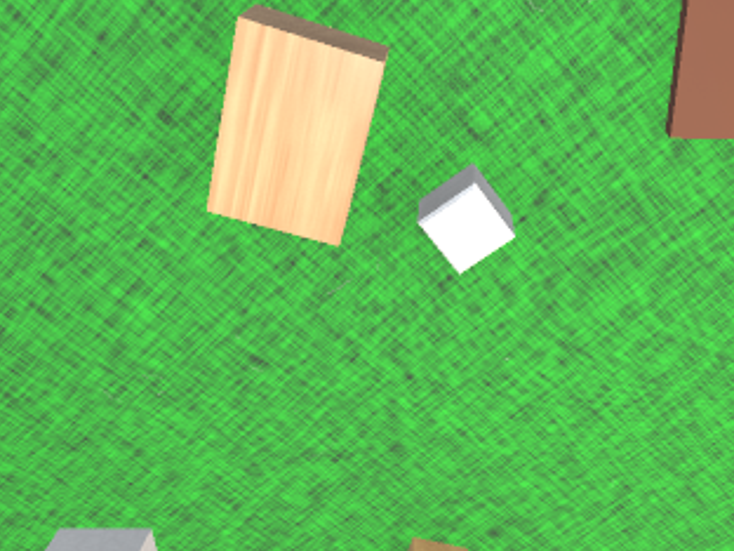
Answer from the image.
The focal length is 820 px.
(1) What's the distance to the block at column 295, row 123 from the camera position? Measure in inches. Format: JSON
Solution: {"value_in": 11.4}
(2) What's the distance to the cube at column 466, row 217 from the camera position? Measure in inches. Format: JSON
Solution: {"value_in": 11.8}
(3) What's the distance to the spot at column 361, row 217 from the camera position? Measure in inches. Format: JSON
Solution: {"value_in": 13.1}
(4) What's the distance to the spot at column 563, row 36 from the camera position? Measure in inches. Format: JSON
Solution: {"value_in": 11.6}
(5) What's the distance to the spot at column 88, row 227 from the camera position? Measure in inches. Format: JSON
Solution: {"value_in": 13.6}
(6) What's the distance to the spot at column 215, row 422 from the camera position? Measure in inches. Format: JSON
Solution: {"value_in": 15.1}
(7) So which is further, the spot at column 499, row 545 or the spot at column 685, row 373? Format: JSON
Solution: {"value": "spot at column 499, row 545"}
